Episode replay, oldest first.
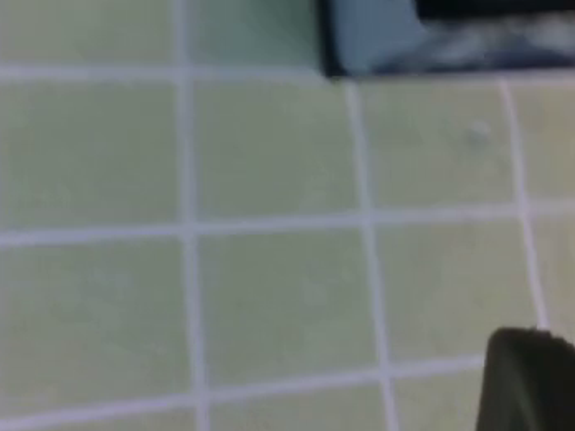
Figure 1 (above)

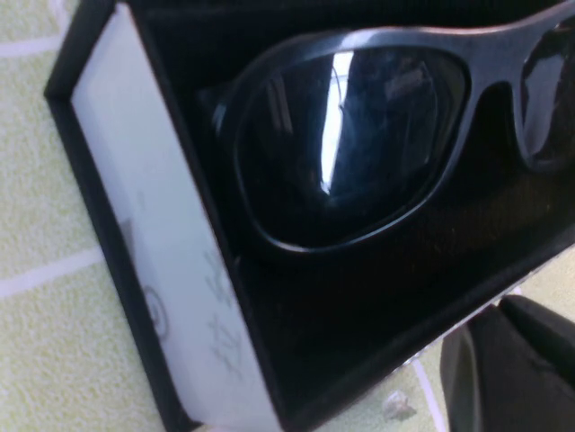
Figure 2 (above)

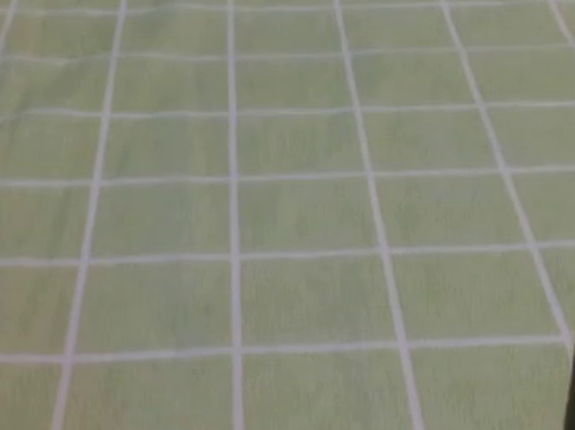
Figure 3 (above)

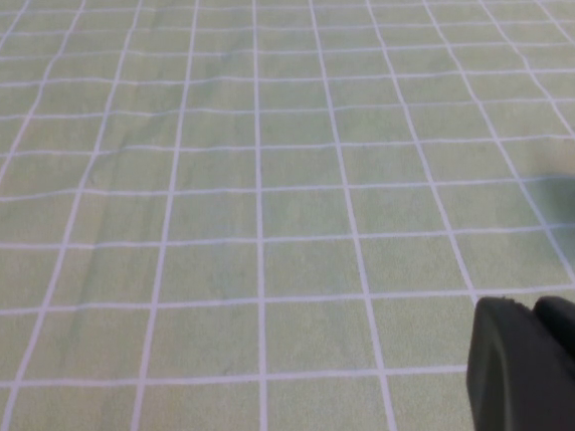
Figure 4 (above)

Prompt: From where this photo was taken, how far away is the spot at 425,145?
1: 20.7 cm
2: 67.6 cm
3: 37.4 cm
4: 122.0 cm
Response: 3: 37.4 cm

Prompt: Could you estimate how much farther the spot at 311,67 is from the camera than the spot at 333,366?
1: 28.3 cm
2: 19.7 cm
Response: 2: 19.7 cm

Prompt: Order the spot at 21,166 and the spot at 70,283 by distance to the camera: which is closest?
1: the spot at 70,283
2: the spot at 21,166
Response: 1: the spot at 70,283

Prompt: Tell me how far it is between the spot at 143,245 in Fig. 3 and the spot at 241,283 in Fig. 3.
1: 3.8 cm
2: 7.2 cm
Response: 1: 3.8 cm

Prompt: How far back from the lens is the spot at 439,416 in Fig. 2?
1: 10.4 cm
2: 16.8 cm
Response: 1: 10.4 cm

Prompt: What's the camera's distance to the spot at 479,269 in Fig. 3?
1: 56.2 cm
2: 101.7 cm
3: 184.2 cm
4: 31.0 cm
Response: 4: 31.0 cm

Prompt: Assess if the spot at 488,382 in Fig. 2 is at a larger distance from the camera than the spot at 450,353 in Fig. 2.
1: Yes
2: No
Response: 2: No

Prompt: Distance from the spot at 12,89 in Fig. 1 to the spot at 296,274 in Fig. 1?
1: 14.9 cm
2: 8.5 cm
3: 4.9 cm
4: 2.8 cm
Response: 2: 8.5 cm

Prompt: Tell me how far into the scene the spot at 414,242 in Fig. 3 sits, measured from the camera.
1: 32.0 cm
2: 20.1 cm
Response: 1: 32.0 cm

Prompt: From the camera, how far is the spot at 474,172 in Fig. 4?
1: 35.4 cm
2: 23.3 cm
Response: 1: 35.4 cm

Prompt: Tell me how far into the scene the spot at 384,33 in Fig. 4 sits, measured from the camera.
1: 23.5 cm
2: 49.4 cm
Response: 2: 49.4 cm

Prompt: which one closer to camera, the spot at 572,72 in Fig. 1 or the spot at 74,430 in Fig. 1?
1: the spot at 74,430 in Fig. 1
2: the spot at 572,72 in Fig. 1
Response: 1: the spot at 74,430 in Fig. 1

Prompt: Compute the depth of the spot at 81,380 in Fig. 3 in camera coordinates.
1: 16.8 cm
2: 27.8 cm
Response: 2: 27.8 cm

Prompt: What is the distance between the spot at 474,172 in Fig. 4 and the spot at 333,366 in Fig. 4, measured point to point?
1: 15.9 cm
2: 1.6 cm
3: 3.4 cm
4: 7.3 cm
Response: 1: 15.9 cm

